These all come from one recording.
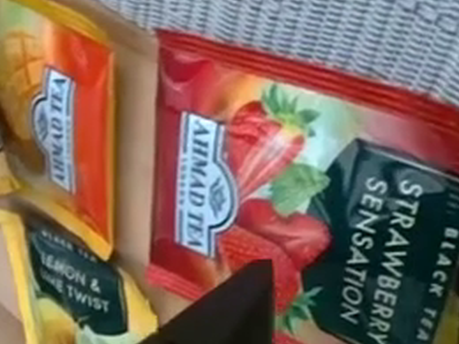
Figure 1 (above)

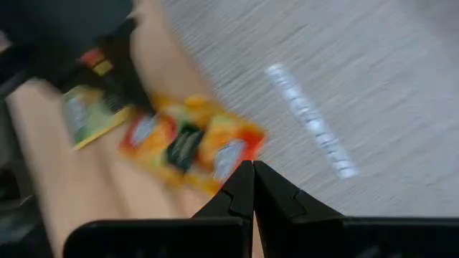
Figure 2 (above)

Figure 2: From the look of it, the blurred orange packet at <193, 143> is 7.6 inches from the camera.
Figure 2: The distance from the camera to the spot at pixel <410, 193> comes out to 6.0 inches.
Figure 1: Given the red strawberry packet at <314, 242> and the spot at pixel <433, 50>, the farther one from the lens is the red strawberry packet at <314, 242>.
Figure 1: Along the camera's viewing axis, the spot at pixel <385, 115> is 4.0 inches out.
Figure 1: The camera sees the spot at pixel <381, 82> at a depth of 4.0 inches.
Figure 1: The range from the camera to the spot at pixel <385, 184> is 4.1 inches.
